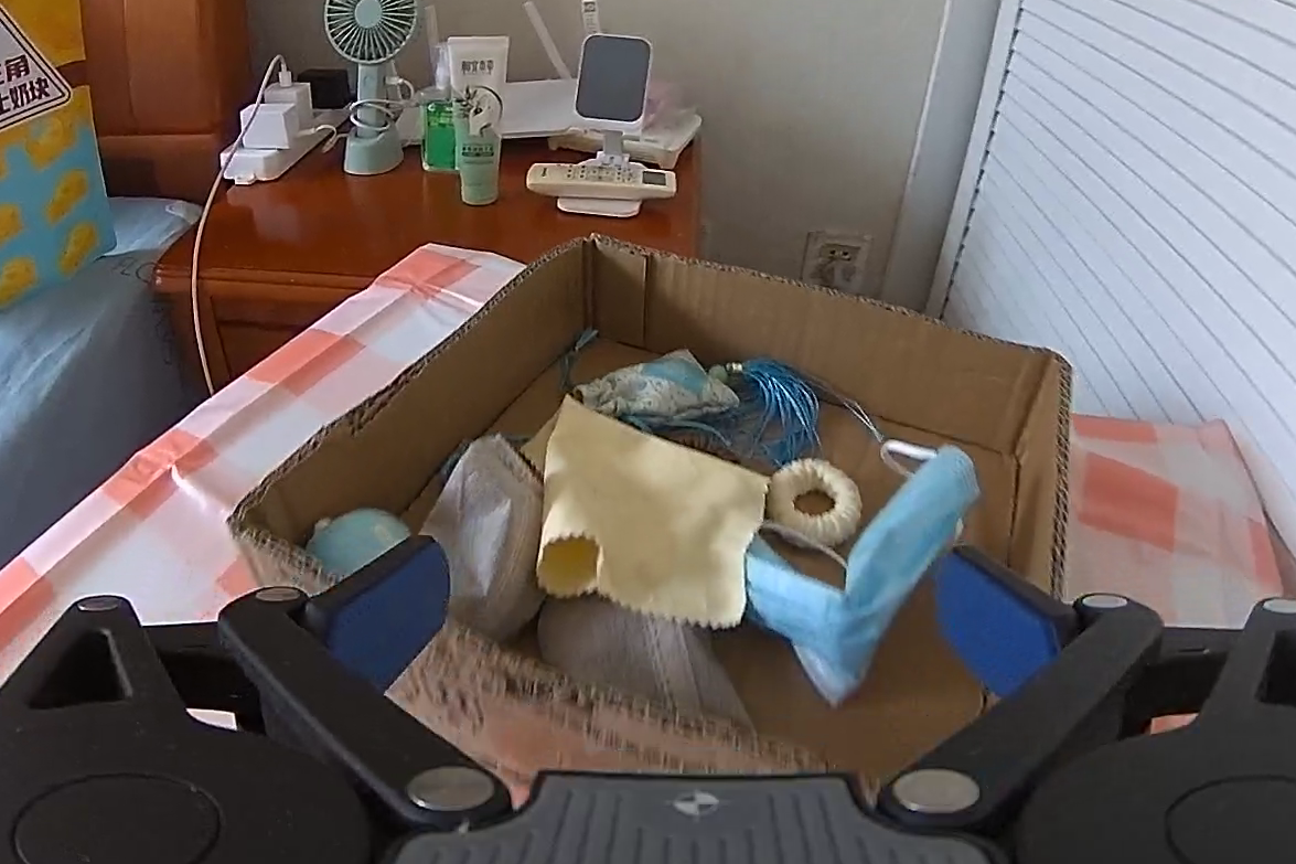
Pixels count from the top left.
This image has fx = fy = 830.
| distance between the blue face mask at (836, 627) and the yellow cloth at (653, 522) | 8.4 centimeters |
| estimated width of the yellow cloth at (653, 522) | 7.6 centimeters |
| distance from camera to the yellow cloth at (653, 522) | 29.7 centimeters |
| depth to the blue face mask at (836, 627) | 24.1 centimeters |
